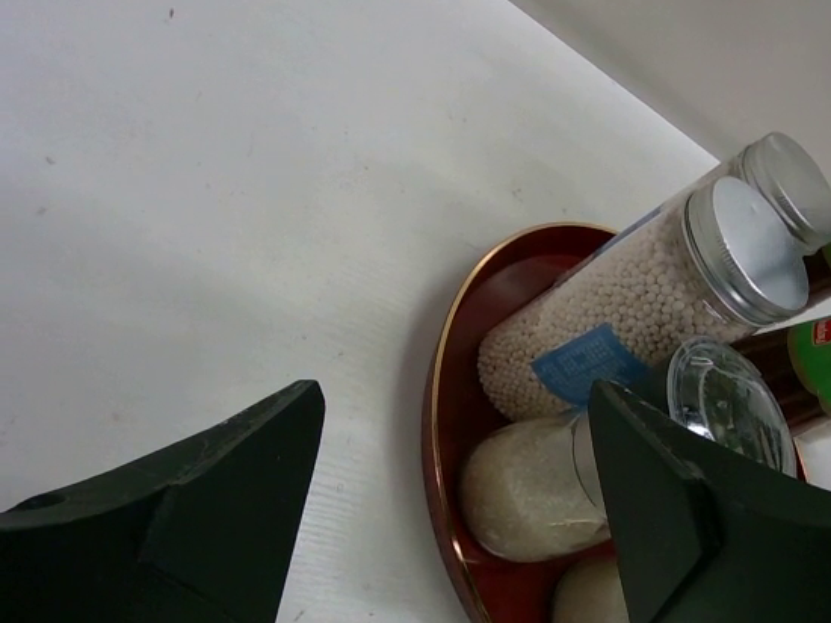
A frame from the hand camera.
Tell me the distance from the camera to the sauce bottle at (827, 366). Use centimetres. roughly 23.1cm
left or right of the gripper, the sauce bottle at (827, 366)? right
